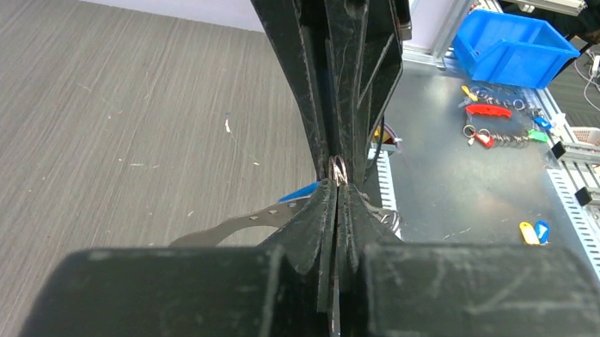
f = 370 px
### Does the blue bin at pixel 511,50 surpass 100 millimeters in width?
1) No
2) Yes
2

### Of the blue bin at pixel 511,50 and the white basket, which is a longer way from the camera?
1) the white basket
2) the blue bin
1

